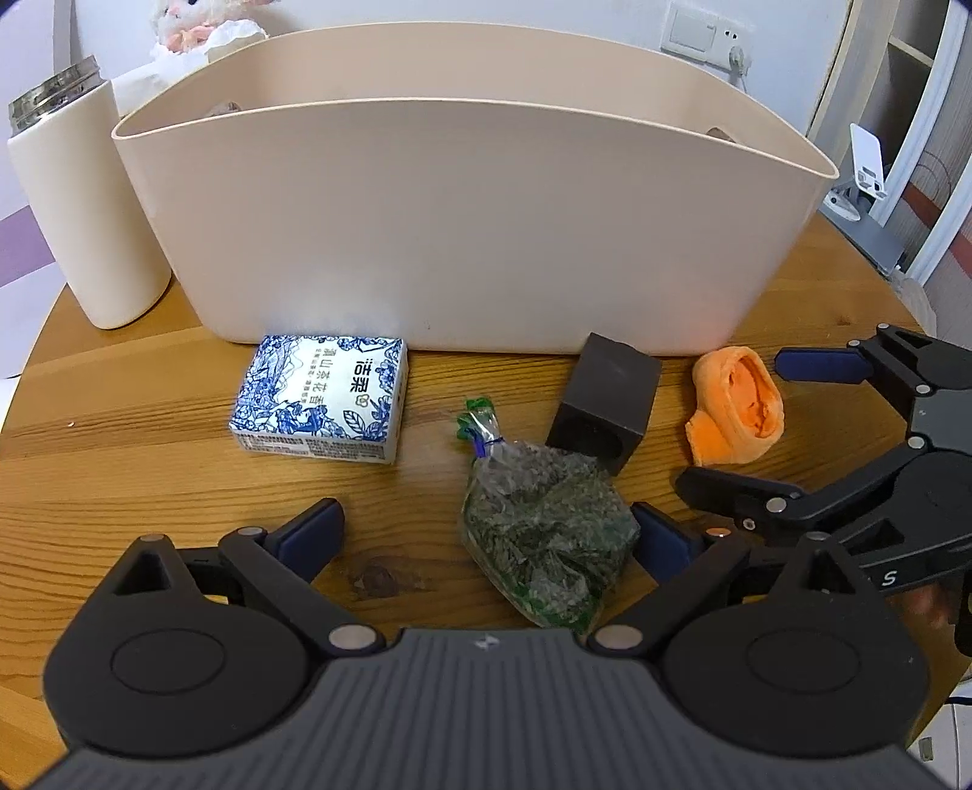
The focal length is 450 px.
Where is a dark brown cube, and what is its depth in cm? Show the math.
Pixel: (605, 401)
Edges: (566, 385), (647, 422)
Size in the image = sqrt((647 - 566)^2 + (422 - 385)^2) = 89 px
Physical size: about 3.1 cm
Distance = focal length * physical size / size in the image = 450 * 3.1 / 89 = 15.7 cm
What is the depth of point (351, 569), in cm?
13.9
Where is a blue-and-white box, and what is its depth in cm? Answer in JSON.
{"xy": [322, 398], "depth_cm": 15.1}
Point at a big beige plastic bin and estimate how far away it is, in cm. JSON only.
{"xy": [474, 225], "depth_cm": 13.1}
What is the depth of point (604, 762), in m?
0.036
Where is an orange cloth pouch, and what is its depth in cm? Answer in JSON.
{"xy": [739, 405], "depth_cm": 17.2}
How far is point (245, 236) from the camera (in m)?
0.128
